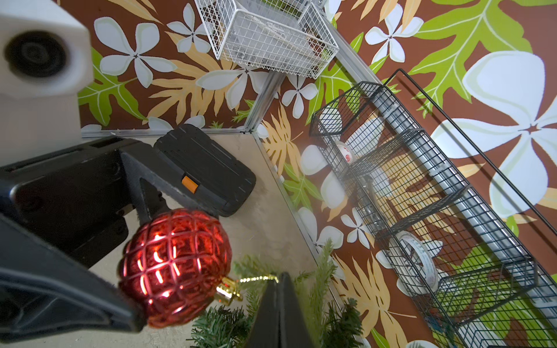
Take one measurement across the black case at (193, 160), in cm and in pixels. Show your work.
True size ≈ 24.2 cm
Edge pixels: (163, 136), (244, 201)
Size in the image = √((244 - 163)² + (201 - 136)²) = 104 px
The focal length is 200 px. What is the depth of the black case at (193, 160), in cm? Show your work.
Depth = focal length · true size / size in the image = 200 · 24.2 / 104 = 46.5 cm
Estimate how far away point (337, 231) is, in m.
0.56
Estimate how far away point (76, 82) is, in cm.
9.3
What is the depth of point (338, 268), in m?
0.57
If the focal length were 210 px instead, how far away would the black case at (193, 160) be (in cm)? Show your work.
Depth = focal length · true size / size in the image = 210 · 24.2 / 104 = 48.9 cm
